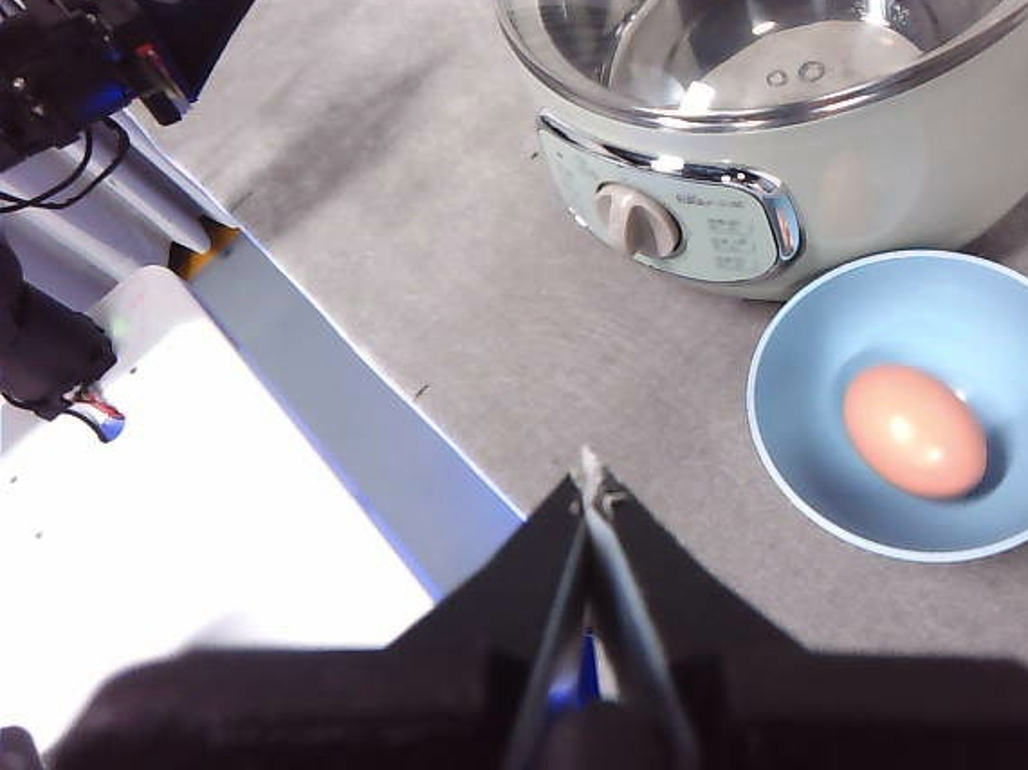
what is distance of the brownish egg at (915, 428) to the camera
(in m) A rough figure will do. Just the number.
0.30
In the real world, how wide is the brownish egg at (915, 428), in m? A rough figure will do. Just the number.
0.04
